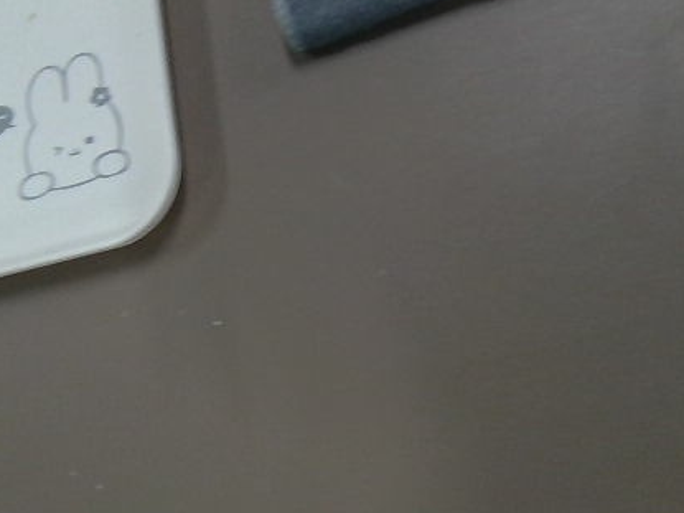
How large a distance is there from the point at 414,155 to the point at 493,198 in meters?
0.037

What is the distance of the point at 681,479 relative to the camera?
0.259 meters

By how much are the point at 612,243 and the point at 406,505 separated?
12.6 centimetres

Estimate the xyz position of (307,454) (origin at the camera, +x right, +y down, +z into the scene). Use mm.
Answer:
(-14, 80, 306)

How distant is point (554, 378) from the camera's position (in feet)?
0.912

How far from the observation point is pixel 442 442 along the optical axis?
28.8 cm

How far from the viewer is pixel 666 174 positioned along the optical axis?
275mm

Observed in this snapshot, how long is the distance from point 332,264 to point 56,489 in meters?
0.163

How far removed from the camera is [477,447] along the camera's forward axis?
284 millimetres

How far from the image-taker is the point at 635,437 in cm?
26.6

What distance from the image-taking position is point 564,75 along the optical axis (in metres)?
0.292

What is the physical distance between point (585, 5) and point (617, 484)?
17.9 centimetres

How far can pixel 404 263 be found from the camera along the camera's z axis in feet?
0.995

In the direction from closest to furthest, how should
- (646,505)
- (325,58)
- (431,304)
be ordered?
(646,505), (431,304), (325,58)

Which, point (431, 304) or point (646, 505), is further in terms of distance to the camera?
point (431, 304)

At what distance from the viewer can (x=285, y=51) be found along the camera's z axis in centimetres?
33.4

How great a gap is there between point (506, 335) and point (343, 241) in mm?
76

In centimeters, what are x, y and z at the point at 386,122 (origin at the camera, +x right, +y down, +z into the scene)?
(1.8, -5.5, 31.4)

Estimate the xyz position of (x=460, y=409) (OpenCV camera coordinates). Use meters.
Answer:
(0.045, 0.059, 0.288)

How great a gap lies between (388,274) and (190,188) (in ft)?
0.327

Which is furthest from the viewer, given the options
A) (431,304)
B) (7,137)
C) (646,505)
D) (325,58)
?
(7,137)

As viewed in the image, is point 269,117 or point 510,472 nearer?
point 510,472
